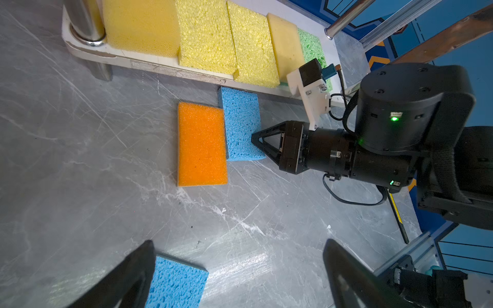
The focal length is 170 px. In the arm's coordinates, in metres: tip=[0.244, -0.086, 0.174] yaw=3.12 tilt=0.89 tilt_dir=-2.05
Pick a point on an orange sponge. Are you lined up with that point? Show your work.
Orange sponge: pixel (201, 144)
Spot straight below the gripper: (180, 227)
Gap right in the picture ≈ 0.017 m
Gap up in the picture ≈ 0.105 m
Picture right, in the arm's axes = (cos(yaw), sin(yaw)) = (cos(3.12), sin(3.12)) = (-1.000, 0.022)
Picture up, in the arm's axes = (-sin(yaw), cos(yaw)) = (-0.022, -1.000)
Move = gap right * picture right + gap up * picture up = 0.017 * (-1.000, 0.022) + 0.105 * (-0.022, -1.000) = (-0.019, -0.105) m
Target = tip + move = (0.244, -0.086) + (-0.019, -0.105) = (0.225, -0.191) m
Distance to move = sqrt((-0.019)^2 + (-0.105)^2) = 0.107 m
Lined up (within 0.02 m)? 0.107 >= 0.02, so no
